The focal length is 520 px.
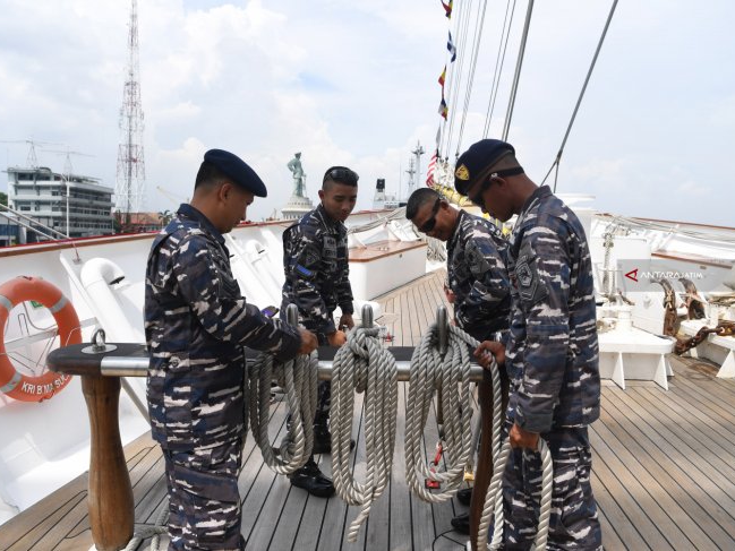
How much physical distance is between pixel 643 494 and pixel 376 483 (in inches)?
59.5

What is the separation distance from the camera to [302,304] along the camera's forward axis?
256 cm

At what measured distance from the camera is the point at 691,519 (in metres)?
2.21

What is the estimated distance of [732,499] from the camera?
7.83 feet

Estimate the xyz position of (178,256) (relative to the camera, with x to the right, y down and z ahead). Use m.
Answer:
(-0.49, -0.05, 1.38)

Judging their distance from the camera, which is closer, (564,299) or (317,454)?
(564,299)

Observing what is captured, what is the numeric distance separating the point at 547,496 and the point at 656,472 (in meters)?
1.63

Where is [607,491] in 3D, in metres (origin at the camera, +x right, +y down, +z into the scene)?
(1.14, 1.02, 2.43)

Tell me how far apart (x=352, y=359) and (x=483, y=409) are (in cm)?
50

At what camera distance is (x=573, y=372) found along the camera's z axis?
1458 millimetres

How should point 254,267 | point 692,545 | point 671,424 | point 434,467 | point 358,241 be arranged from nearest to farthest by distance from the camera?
point 692,545 < point 434,467 < point 671,424 < point 254,267 < point 358,241

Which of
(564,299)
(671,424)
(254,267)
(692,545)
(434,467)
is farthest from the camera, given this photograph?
(254,267)

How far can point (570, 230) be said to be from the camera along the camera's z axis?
1.40 metres

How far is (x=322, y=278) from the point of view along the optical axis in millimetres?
2708

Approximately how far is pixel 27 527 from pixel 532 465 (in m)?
2.00

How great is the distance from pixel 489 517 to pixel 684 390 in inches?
124

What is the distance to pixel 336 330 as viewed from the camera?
8.72ft

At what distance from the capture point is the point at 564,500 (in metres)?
1.50

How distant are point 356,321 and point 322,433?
2250mm

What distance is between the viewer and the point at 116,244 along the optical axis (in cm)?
441

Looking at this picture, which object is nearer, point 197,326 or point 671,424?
point 197,326

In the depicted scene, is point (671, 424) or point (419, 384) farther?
point (671, 424)

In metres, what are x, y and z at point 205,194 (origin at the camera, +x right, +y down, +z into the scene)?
(-0.47, -0.24, 1.53)
